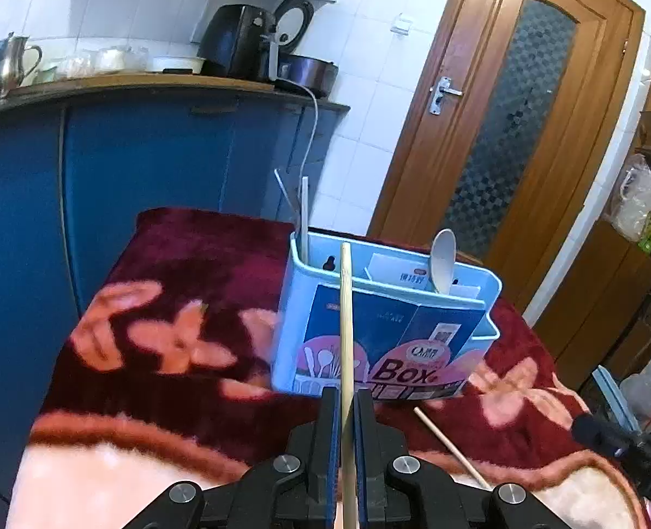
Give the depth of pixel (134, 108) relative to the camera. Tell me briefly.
Roughly 47.6 cm from the viewpoint.

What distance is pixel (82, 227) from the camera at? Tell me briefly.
47.2 cm or so.

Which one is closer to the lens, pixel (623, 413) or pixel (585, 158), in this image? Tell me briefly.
I'd say pixel (623, 413).

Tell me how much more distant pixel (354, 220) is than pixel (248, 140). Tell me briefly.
Around 73.3 cm deeper.

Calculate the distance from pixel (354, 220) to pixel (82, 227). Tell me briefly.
The distance is about 126.9 cm.

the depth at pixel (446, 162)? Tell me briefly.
Looks like 133.2 cm.

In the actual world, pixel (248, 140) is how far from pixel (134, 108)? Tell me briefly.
About 41.7 cm.

